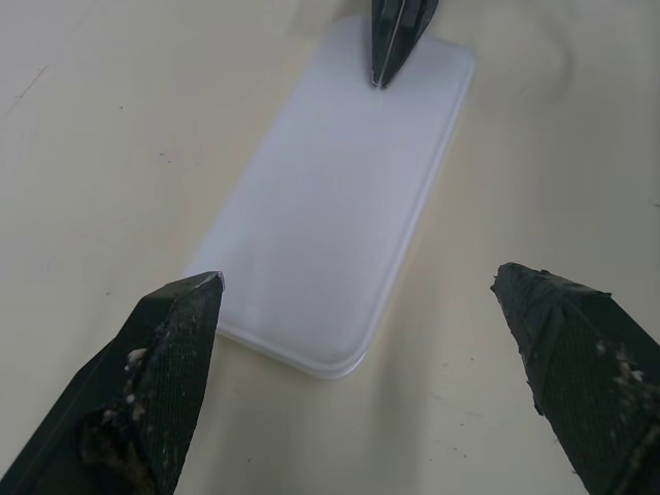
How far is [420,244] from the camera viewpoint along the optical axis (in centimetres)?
20.2

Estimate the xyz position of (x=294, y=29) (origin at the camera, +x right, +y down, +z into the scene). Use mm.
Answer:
(-22, -142, 260)

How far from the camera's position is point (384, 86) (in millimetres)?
228

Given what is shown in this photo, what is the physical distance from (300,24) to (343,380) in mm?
222

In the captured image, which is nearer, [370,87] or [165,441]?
[165,441]

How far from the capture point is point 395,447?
0.168 meters

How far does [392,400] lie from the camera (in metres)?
0.175

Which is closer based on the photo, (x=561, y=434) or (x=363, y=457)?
(x=561, y=434)

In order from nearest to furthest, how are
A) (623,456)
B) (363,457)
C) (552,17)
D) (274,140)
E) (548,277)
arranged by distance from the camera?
(623,456)
(548,277)
(363,457)
(274,140)
(552,17)

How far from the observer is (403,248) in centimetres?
19.8

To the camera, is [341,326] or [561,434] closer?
[561,434]

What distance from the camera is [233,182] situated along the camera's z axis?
0.212m

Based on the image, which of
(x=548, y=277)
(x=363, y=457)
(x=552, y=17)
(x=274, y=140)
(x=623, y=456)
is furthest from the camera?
(x=552, y=17)

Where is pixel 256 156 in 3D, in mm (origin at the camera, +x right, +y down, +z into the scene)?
(-38, -49, 214)

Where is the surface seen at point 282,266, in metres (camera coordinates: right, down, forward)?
(-0.022, 0.008, 0.194)

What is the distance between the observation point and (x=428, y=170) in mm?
215

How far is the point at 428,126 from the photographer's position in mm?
223

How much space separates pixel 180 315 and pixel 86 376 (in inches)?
0.72

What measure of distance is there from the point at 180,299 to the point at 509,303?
7.3cm

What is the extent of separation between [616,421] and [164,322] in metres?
0.075

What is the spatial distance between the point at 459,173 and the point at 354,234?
0.068 meters

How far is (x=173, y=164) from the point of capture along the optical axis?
220 millimetres
